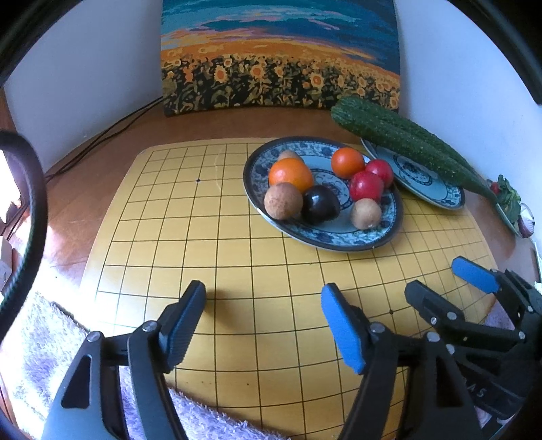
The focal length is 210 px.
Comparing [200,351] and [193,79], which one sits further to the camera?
[193,79]

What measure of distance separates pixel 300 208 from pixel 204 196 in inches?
3.39

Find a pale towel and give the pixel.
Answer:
[50, 338]

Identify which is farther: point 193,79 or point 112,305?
point 193,79

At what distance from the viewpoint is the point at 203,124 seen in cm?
26.9

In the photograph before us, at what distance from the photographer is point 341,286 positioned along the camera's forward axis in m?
0.130

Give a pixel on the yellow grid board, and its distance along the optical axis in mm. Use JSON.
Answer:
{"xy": [203, 237], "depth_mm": 149}

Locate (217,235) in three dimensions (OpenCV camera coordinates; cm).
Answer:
(-3.3, 0.3, 15.0)

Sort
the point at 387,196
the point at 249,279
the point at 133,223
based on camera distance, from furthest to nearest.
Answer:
1. the point at 387,196
2. the point at 133,223
3. the point at 249,279

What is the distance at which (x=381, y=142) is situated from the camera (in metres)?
0.203

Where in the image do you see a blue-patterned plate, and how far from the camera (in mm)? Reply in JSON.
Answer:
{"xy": [389, 233], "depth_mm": 141}

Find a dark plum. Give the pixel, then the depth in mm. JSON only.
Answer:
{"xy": [320, 203], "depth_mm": 134}

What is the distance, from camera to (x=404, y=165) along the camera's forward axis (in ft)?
0.727

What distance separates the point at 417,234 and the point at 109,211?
299 millimetres

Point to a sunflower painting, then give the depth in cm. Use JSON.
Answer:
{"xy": [280, 68], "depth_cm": 27.8}

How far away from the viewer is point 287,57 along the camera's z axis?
0.266 metres

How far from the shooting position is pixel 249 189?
15.8cm

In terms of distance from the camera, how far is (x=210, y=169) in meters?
0.198

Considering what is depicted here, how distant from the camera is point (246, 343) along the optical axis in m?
0.107

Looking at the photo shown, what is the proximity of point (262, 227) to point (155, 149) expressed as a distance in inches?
7.11

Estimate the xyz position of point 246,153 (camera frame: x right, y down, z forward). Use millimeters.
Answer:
(-18, -86, 217)

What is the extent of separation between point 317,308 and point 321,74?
38.5cm
